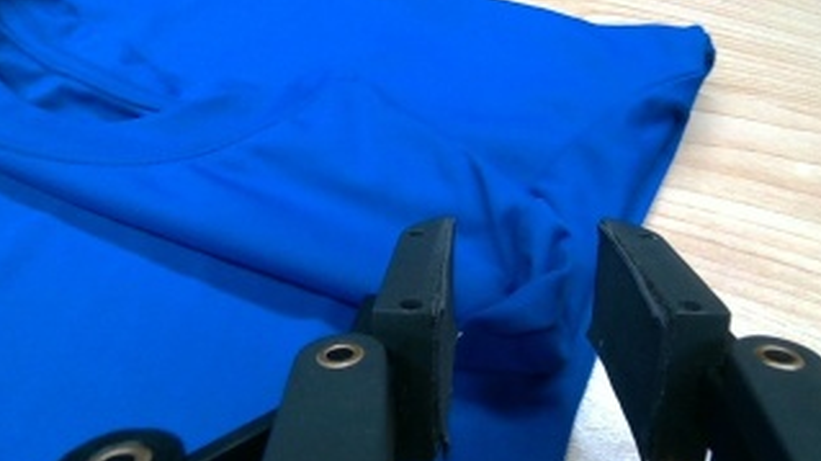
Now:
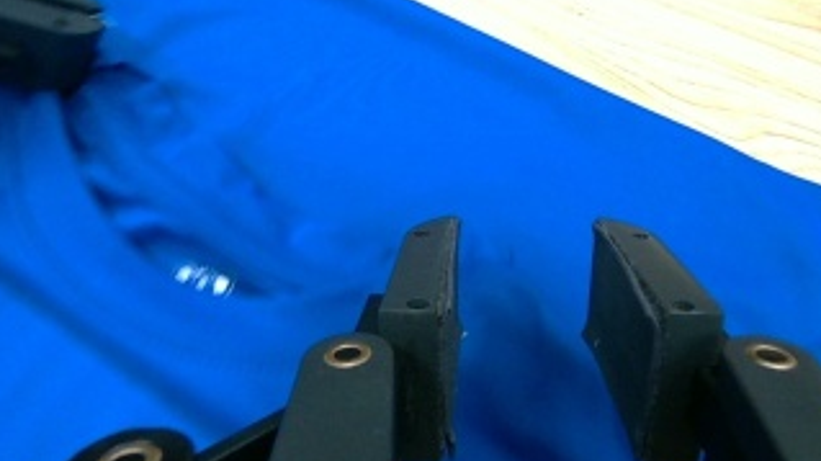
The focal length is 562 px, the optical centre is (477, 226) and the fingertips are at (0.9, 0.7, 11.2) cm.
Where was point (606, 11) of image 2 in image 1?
out of view
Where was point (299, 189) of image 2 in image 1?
[189, 67]
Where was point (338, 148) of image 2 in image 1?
[223, 39]
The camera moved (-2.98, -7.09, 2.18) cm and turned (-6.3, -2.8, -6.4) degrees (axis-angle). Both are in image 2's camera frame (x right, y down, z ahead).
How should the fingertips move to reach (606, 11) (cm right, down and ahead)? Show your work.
Match in image 1: out of view, so can't triangulate
Depth ≈ 21.1 cm
Right of the camera = (x - centre x) × depth / focal length = (606 - 477) × 21.1 / 562 = 4.8 cm
Down from the camera = (y - centre y) × depth / focal length = (11 - 226) × 21.1 / 562 = -8.1 cm
Offset = (right, down, depth) - fingertips = (4.8, -8.1, 21.1) - (0.9, 0.7, 11.2) = (3.9, -8.8, 9.9) cm
Would the fingertips close on that exact spot? no
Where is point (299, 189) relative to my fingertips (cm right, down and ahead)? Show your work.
Match in image 1: (189, 67)
Lens distortion: small
Without the rotation = (189, 67) rotated by (6.3, 2.8, 6.4) degrees = (235, -28)
Disparity in y = -28 - 189 = -217 px
Pixels from centre = -28 - 226 = -254 px
Depth = (focal length × move down - pixels from centre × move ahead) / disparity = (562 × (-7.09) - (-254) × 2.18) / (-217) = (-3984.58 - (-553.72)) / (-217) = -3430.86 / (-217) = 15.8 cm
Right of the camera = (x - centre x) × depth / focal length = (299 - 477) × 15.8 / 562 = -5.0 cm
Down from the camera = (y - centre y) × depth / focal length = (189 - 226) × 15.8 / 562 = -1.0 cm
Offset = (right, down, depth) - fingertips = (-5.0, -1.0, 15.8) - (0.9, 0.7, 11.2) = (-5.9, -1.7, 4.6) cm
Would the fingertips close on that exact spot? no
